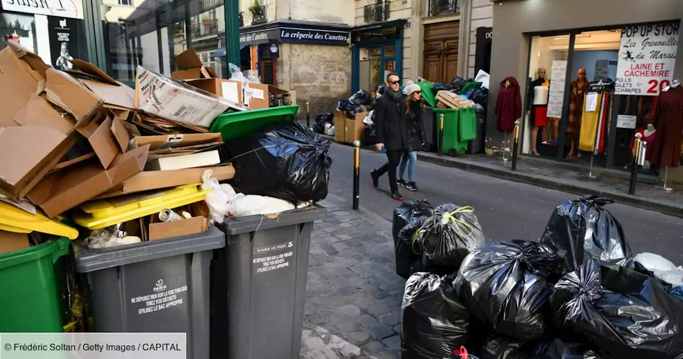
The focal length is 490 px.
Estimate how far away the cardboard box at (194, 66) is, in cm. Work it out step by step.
Edge pixels: (171, 76), (217, 76)
Real span ≈ 36.8 cm
Span in pixels = 217 - 171 = 46 px
Distance = focal length × real span / span in pixels = 490 × 36.8 / 46 = 392.0 cm
